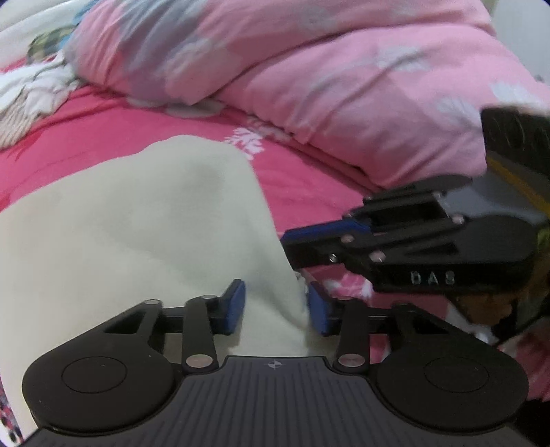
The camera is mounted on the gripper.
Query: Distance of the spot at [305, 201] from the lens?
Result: 0.259 meters.
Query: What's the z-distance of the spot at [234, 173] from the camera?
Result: 0.163 meters.
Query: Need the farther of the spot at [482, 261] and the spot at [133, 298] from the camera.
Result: The spot at [133, 298].
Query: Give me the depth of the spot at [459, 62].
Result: 0.171 meters.
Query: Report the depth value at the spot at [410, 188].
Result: 0.166 meters.
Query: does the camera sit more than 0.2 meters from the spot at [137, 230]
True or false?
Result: False.
